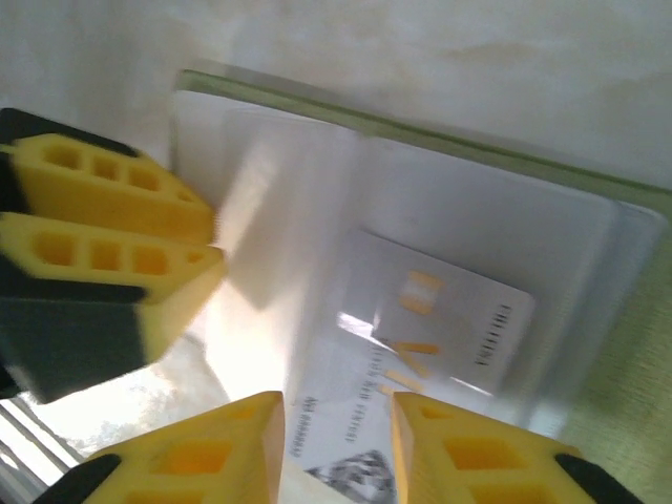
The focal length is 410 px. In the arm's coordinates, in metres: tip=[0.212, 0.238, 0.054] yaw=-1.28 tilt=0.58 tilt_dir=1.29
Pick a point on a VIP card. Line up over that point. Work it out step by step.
VIP card: pixel (441, 336)
Where the gripper would land: (392, 360)
Offset right in the picture ≈ 0.014 m
Offset up in the picture ≈ 0.009 m
Picture right, in the arm's axes = (cos(yaw), sin(yaw)) = (cos(-1.28), sin(-1.28)) = (0.287, -0.958)
Picture up, in the arm's axes = (-sin(yaw), cos(yaw)) = (0.958, 0.287)
Move = offset right × picture right + offset up × picture up = 0.014 × (0.287, -0.958) + 0.009 × (0.958, 0.287) = (0.013, -0.011) m
New position = tip + move = (0.212, 0.238) + (0.013, -0.011) = (0.225, 0.227) m
Length of the move = √(0.013² + (-0.011)²) = 0.017 m
Lined up already (within 0.02 m)? 0.017 < 0.02, so yes
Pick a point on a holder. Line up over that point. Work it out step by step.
Holder: pixel (630, 389)
Where the gripper would land: (392, 360)
Offset right in the picture ≈ 0.060 m
Offset up in the picture ≈ 0.001 m
Picture right, in the arm's axes = (cos(yaw), sin(yaw)) = (cos(-1.28), sin(-1.28)) = (0.287, -0.958)
Picture up, in the arm's axes = (-sin(yaw), cos(yaw)) = (0.958, 0.287)
Move = offset right × picture right + offset up × picture up = 0.060 × (0.287, -0.958) + 0.001 × (0.958, 0.287) = (0.018, -0.057) m
New position = tip + move = (0.212, 0.238) + (0.018, -0.057) = (0.230, 0.181) m
Length of the move = √(0.018² + (-0.057)²) = 0.060 m
Lined up already (within 0.02 m)? 0.060 ≥ 0.02, so no
